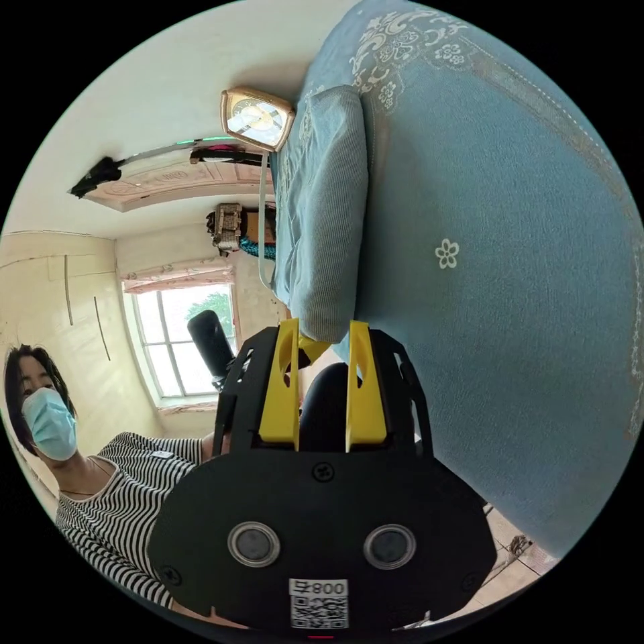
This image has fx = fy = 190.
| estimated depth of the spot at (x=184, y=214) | 2.05 m |
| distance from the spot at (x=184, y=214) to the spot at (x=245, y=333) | 2.37 m |
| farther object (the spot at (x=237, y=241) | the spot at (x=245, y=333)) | The spot at (x=245, y=333) |
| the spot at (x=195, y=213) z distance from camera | 2.12 m |
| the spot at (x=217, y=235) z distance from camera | 2.03 m |
